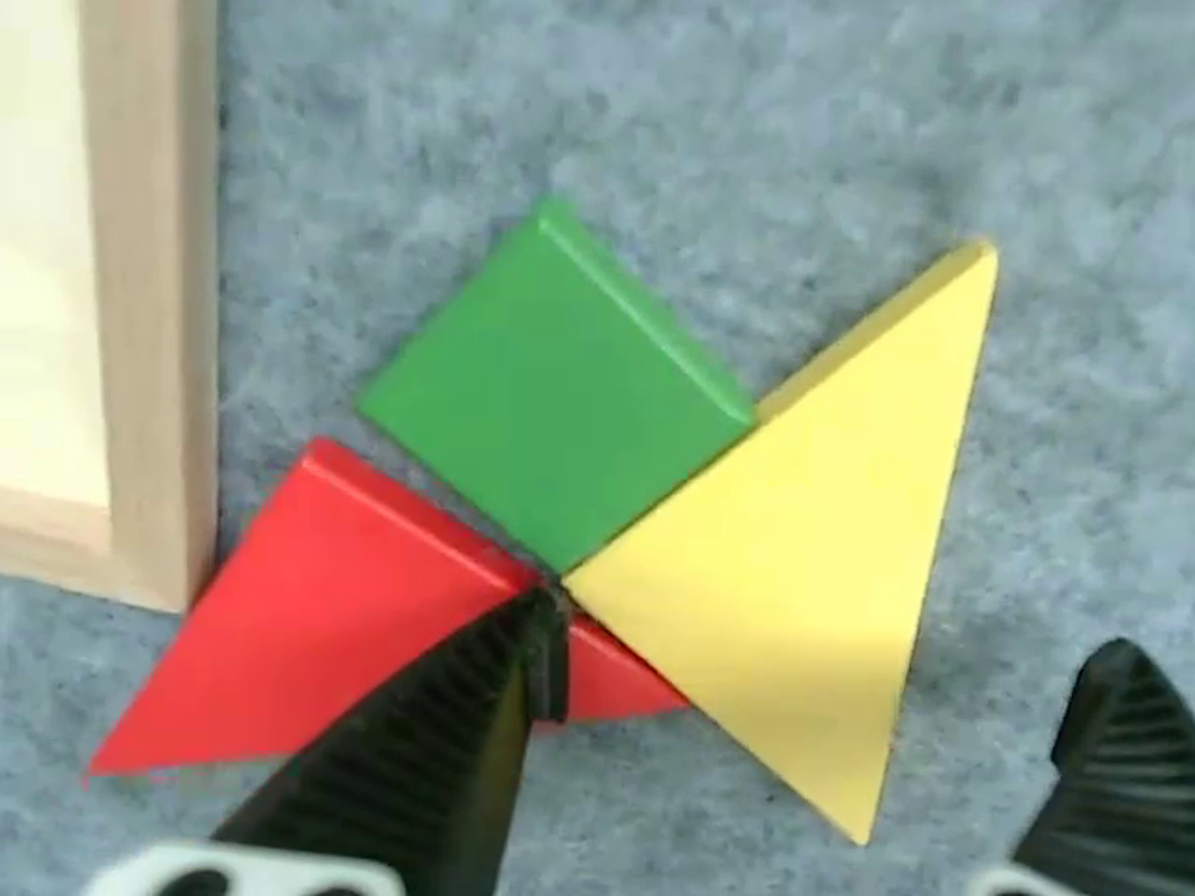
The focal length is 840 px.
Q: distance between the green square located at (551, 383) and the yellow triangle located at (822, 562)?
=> approx. 4.2 cm
